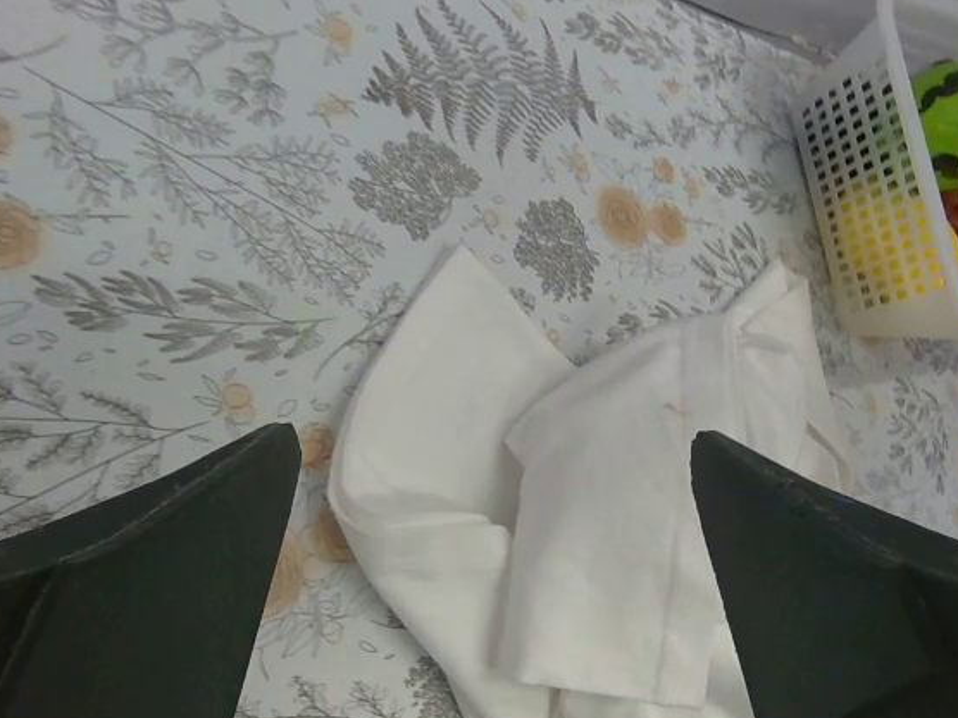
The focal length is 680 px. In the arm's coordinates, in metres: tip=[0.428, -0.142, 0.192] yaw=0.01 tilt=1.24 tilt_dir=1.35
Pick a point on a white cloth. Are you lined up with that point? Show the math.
White cloth: at (578, 634)
Spot straight below the gripper: (281, 502)
Gap right in the image ≈ 0.112 m
Gap up in the image ≈ -0.052 m
Image right, in the arm's axes = (cos(yaw), sin(yaw)) = (cos(0.01), sin(0.01)) = (1.000, 0.010)
Image up, in the arm's axes = (-sin(yaw), cos(yaw)) = (-0.010, 1.000)
Move = gap right × image right + gap up × image up = 0.112 × (1.000, 0.010) + (-0.052) × (-0.010, 1.000) = (0.113, -0.051) m
Target = tip + move = (0.428, -0.142) + (0.113, -0.051) = (0.541, -0.193) m
Length of the move = √(0.113² + (-0.051)²) = 0.124 m
Lined up (within 0.02 m)? 0.124 ≥ 0.02, so no
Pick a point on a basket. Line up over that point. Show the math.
Basket: at (888, 245)
Spot straight below the gripper: (281, 502)
Gap right in the image ≈ 0.378 m
Gap up in the image ≈ 0.188 m
Image right, in the arm's axes = (cos(yaw), sin(yaw)) = (cos(0.01), sin(0.01)) = (1.000, 0.010)
Image up, in the arm's axes = (-sin(yaw), cos(yaw)) = (-0.010, 1.000)
Move = gap right × image right + gap up × image up = 0.378 × (1.000, 0.010) + 0.188 × (-0.010, 1.000) = (0.376, 0.192) m
Target = tip + move = (0.428, -0.142) + (0.376, 0.192) = (0.804, 0.050) m
Length of the move = √(0.376² + 0.192²) = 0.422 m
Lined up before moving (within 0.02 m)? 0.422 ≥ 0.02, so no
